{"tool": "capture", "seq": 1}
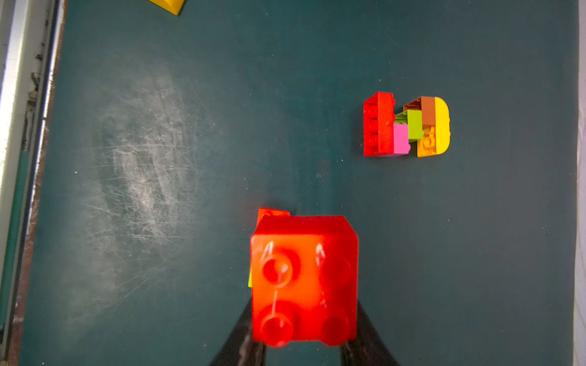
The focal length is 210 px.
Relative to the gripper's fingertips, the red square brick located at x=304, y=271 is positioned 0.2 centimetres right, 3.4 centimetres up and 1.6 centimetres back.
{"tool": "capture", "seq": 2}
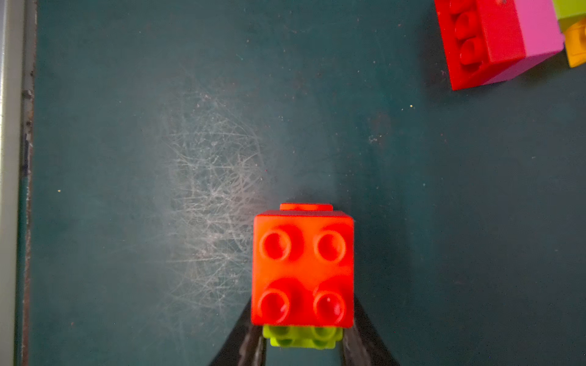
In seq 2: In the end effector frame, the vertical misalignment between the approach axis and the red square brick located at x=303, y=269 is 3.1 centimetres up.
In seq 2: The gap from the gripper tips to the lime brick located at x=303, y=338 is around 1.8 centimetres.
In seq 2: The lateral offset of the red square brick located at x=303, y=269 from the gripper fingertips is 0.2 centimetres right.
